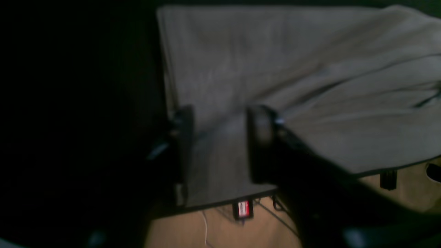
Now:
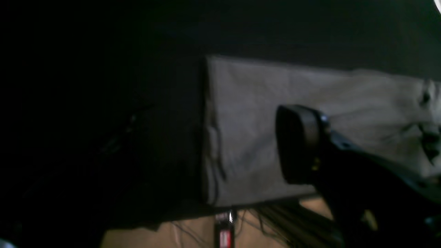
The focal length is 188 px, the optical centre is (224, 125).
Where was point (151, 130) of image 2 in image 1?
[101, 121]
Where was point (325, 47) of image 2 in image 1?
out of view
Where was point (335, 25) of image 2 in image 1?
out of view
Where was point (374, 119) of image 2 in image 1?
[411, 78]
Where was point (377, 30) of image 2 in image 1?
out of view
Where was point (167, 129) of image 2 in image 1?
[120, 117]
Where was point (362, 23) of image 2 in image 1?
out of view
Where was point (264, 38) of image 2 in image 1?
out of view
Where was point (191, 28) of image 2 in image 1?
out of view
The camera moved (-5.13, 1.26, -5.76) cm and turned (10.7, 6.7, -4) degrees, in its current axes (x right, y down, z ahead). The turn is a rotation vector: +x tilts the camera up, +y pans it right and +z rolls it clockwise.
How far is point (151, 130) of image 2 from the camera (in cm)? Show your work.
In image 1: (101, 121)
Lens distortion: small
With the camera's turn undone = (101, 121) rotated by (-10.7, -6.7, 4) degrees = (65, 147)
Shift in x = 65 - 151 = -86 px
Pixels from centre = 65 - 224 = -159 px
Depth = (focal length * move right - pixels from centre * move ahead) / shift = (188 * (-5.13) - (-159) * (-5.76)) / (-86) = (-964.44 - 915.84) / (-86) = -1880.28 / (-86) = 21.9 cm
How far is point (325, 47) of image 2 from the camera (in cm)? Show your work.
In image 1: out of view, so can't triangulate
Estimated depth: about 29.9 cm
